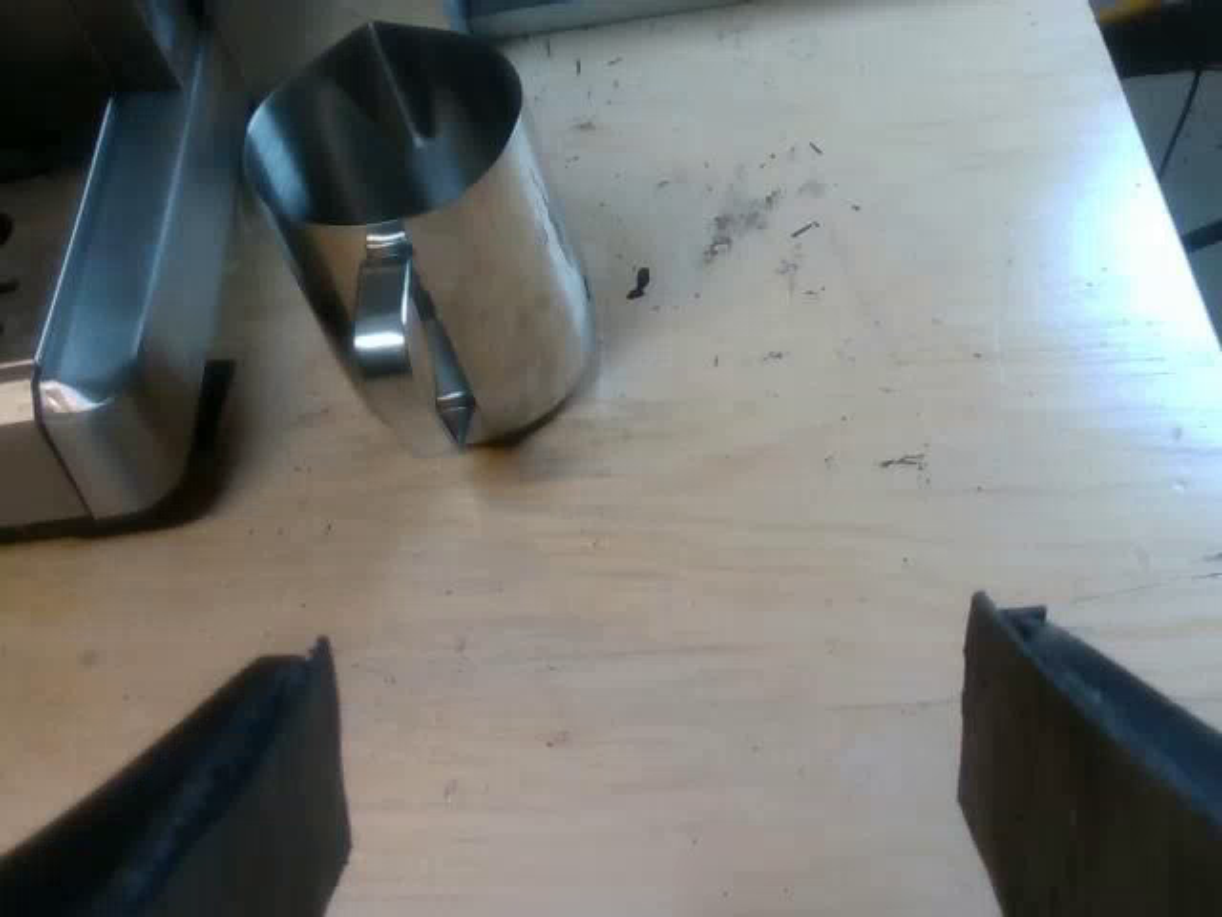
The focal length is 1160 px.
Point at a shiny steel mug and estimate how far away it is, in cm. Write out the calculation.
Pixel: (392, 167)
Edge pixels: (342, 41), (527, 426)
Span in pixels = √((527 - 342)² + (426 - 41)²) = 427 px
Actual span ≈ 11.5 cm
Distance = focal length · actual span / span in pixels = 1160 · 11.5 / 427 = 31.2 cm
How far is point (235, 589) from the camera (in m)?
0.335
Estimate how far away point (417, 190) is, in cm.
34.7
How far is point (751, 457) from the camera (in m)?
0.334
